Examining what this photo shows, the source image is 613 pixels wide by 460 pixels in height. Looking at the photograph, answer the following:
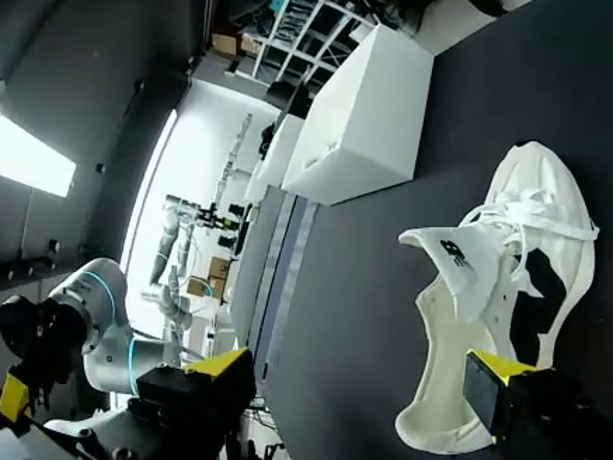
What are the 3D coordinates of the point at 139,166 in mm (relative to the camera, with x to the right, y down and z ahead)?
(-2809, -1065, 4256)

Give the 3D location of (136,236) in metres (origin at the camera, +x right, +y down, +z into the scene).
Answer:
(-2.814, 0.060, 4.271)

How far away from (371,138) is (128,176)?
16.171 ft

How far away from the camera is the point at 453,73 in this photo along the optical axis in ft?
1.412

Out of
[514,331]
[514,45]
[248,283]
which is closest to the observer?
[514,331]

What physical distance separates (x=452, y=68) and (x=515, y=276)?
0.457 m

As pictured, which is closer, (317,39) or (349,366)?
(349,366)

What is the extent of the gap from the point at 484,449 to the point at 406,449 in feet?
0.409

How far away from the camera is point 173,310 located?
57.02 inches

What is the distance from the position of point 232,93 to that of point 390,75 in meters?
4.909

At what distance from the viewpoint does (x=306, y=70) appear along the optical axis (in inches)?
172.12

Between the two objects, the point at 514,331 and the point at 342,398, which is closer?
the point at 514,331

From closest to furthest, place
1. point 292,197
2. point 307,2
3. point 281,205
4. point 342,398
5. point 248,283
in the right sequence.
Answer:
point 342,398
point 292,197
point 281,205
point 248,283
point 307,2

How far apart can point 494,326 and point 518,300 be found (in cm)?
3.2

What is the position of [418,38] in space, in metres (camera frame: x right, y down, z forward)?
(1.051, -2.022, 2.426)

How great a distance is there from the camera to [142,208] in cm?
428.2

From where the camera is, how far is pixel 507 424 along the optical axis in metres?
0.056

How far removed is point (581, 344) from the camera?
145 mm

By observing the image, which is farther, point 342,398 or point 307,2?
point 307,2

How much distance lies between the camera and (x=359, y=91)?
432mm

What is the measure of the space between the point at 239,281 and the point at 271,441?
203.2 centimetres

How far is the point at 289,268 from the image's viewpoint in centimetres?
100.9

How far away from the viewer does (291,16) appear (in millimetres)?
2875
